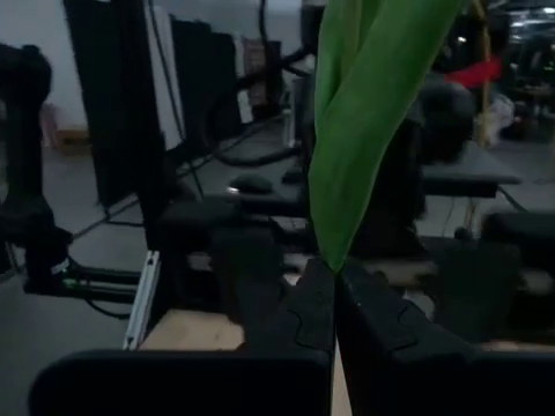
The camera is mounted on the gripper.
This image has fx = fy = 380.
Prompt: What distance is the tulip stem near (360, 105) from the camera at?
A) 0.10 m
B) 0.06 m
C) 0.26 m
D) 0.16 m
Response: A

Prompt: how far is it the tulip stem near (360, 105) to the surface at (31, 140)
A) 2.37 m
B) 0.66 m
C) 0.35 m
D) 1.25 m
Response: B

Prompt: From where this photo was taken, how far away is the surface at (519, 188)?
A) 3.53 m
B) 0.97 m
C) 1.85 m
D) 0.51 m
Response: A

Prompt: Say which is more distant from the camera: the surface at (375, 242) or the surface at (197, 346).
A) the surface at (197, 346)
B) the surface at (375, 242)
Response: A

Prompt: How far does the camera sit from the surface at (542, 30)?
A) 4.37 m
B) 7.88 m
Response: A

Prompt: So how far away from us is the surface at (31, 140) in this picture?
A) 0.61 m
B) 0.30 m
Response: A

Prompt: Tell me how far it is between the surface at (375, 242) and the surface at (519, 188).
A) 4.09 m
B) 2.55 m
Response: A

